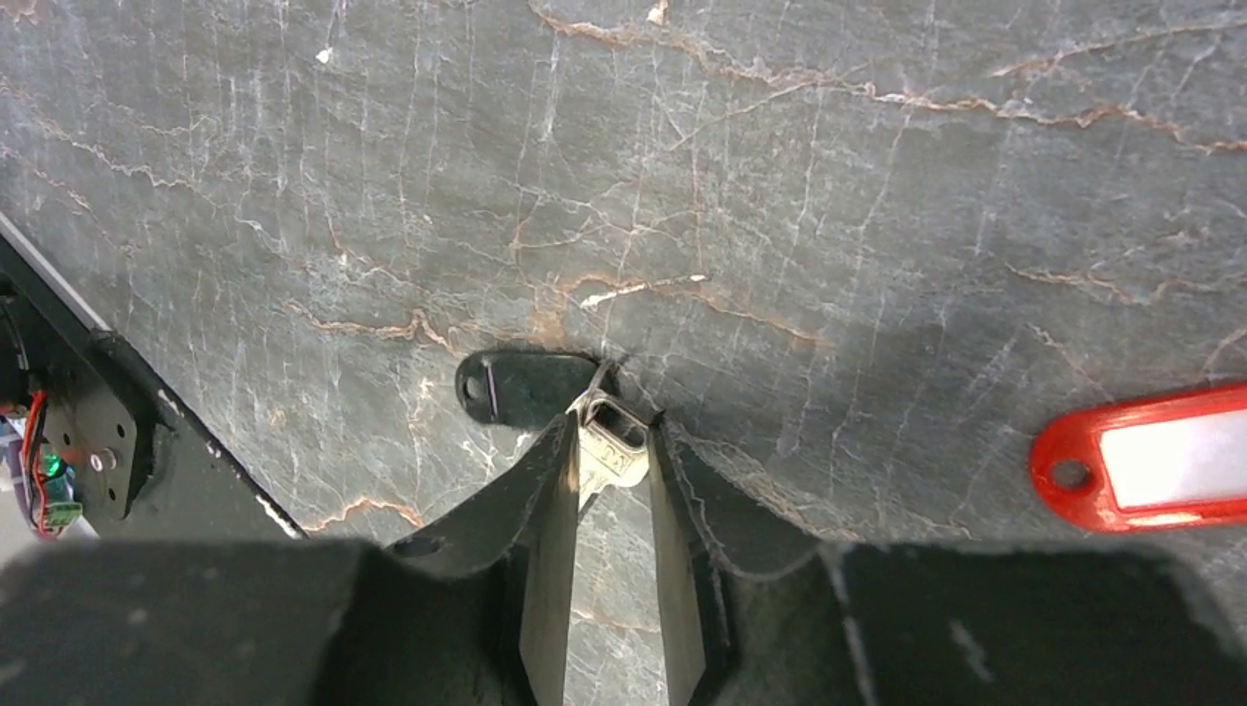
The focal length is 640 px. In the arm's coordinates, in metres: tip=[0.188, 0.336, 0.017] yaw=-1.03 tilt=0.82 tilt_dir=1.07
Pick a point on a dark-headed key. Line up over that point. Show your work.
Dark-headed key: pixel (515, 387)
Spot straight below the gripper: (624, 420)
Offset right in the picture ~ -0.034 m
Offset up in the picture ~ 0.004 m
Picture right, in the arm's axes = (cos(yaw), sin(yaw)) = (cos(-1.03), sin(-1.03)) = (0.515, -0.857)
Picture up, in the arm's axes = (-sin(yaw), cos(yaw)) = (0.857, 0.515)
Move = offset right * picture right + offset up * picture up = -0.034 * (0.515, -0.857) + 0.004 * (0.857, 0.515) = (-0.014, 0.031) m
Goal = tip + move = (0.188, 0.336) + (-0.014, 0.031) = (0.174, 0.367) m
Distance to move = sqrt((-0.014)**2 + 0.031**2) = 0.034 m
Lined up before the move (within 0.02 m)? 0.034 >= 0.02, so no
